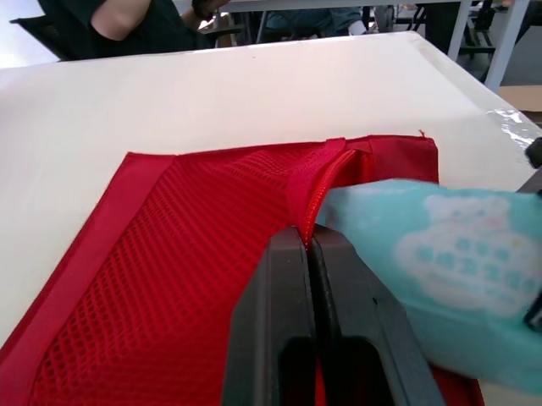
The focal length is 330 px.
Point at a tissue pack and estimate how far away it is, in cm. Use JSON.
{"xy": [441, 263], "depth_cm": 8.6}
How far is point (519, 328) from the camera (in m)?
0.077
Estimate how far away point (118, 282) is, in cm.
14.9
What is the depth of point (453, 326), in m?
0.084
